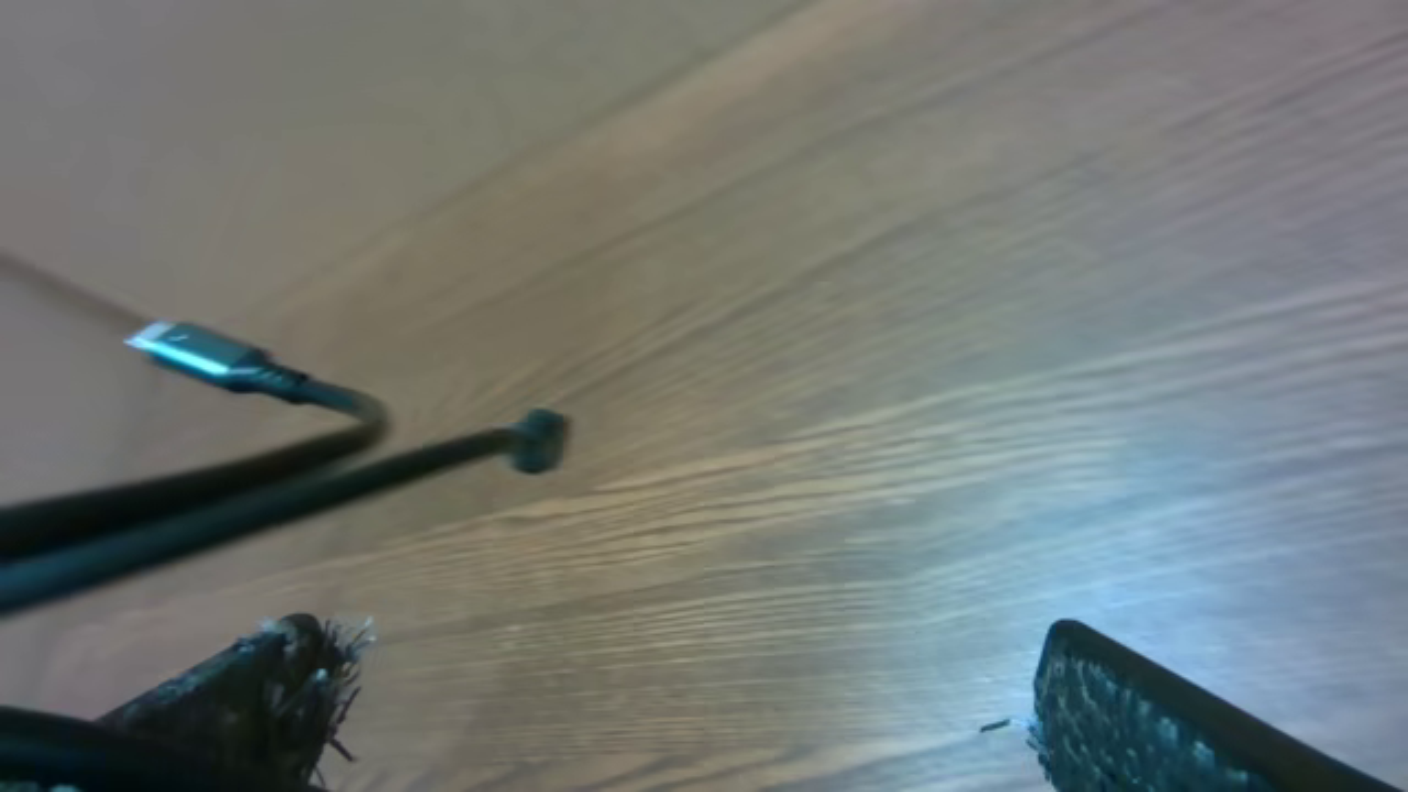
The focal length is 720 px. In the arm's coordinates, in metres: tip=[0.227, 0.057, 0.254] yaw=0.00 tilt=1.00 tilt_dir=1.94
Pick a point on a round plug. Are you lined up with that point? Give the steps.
Round plug: at (535, 441)
Where the gripper would land, going straight down: (1007, 726)
Gap right in the picture ≈ -0.293 m
Gap up in the picture ≈ 0.193 m
Picture right, in the arm's axes = (cos(yaw), sin(yaw)) = (cos(0.00), sin(0.00)) = (1.000, 0.000)
Picture up, in the arm's axes = (-sin(yaw), cos(yaw)) = (0.000, 1.000)
Move = gap right × picture right + gap up × picture up = -0.293 × (1.000, 0.000) + 0.193 × (0.000, 1.000) = (-0.293, 0.193) m
New position = tip + move = (0.227, 0.057) + (-0.293, 0.193) = (-0.066, 0.250) m
Length of the move = √((-0.293)² + 0.193²) = 0.351 m
Lined up (within 0.02 m)? 0.351 ≥ 0.02, so no
